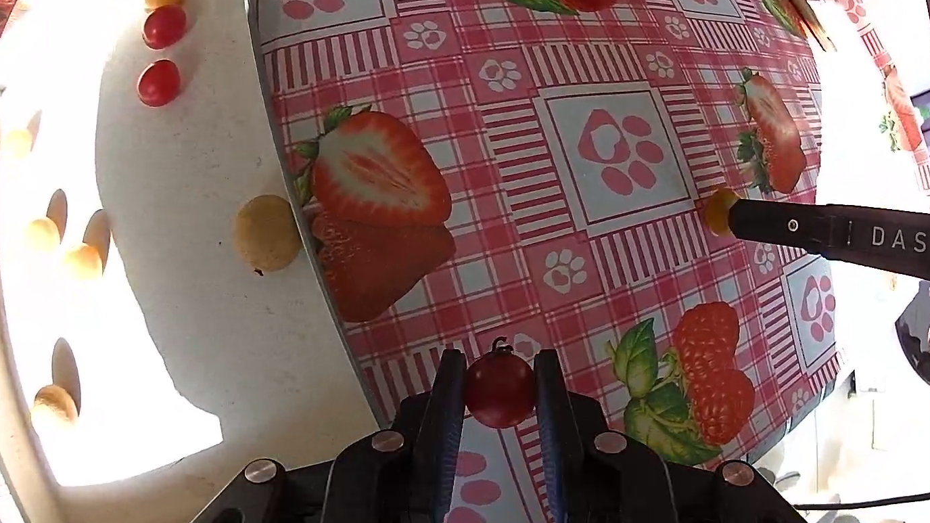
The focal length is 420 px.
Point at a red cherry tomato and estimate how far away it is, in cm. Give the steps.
Location: (502, 386)
Endpoints: (474, 361), (528, 416)
Size in pixels = sqrt((528 - 474)^2 + (416 - 361)^2) = 77 px
Actual size: about 2.2 cm
Depth = focal length * actual size / size in pixels = 420 * 2.2 / 77 = 12.0 cm
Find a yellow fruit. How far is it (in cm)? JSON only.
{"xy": [265, 228], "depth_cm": 12.7}
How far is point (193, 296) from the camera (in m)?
0.13
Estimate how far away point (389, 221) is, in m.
0.16
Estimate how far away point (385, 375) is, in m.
0.15
